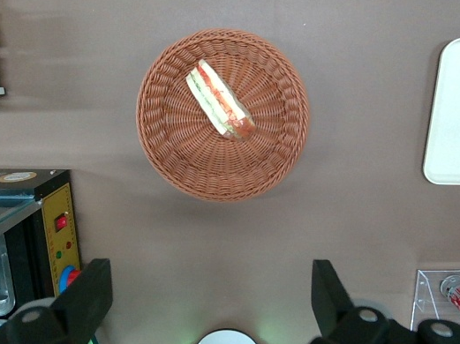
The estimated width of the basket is 11.5 inches.
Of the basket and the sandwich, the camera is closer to the sandwich.
